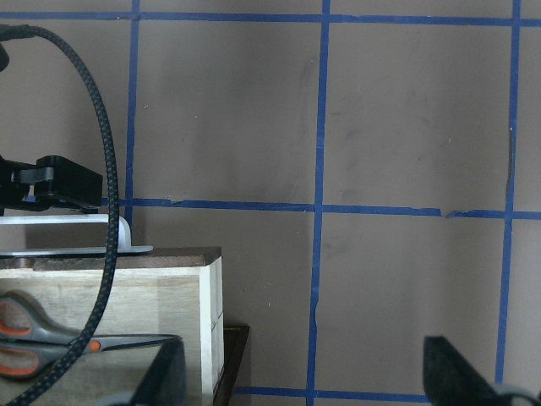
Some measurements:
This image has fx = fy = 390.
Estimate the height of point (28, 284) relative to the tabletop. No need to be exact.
5 inches
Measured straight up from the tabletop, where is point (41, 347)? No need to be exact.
5 inches
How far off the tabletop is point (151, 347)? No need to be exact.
5 inches
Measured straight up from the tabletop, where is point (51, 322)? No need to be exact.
5 inches
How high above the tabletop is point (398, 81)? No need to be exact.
0 inches
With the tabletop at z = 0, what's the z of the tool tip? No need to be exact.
13 inches
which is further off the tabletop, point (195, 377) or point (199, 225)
point (195, 377)
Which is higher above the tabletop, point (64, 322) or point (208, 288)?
point (208, 288)
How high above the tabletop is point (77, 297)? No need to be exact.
5 inches
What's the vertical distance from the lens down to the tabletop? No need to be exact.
20 inches
